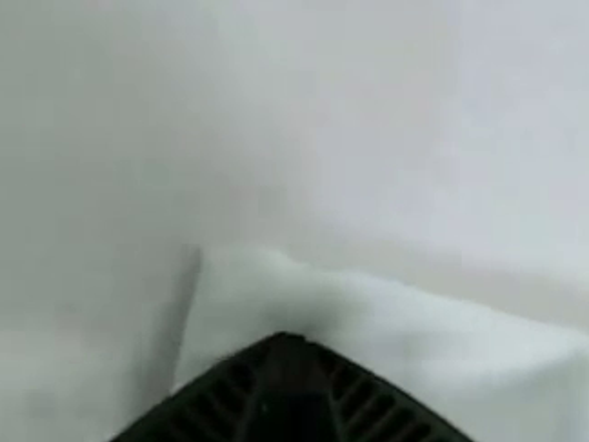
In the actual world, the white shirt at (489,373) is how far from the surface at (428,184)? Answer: approx. 3.6 cm
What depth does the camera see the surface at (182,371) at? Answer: approx. 13.7 cm
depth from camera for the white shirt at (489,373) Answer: approx. 13.9 cm
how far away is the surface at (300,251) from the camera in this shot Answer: approx. 13.2 cm
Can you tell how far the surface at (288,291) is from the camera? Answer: approx. 13.3 cm
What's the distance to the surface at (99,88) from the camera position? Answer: approx. 12.5 cm
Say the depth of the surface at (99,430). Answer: approx. 14.0 cm
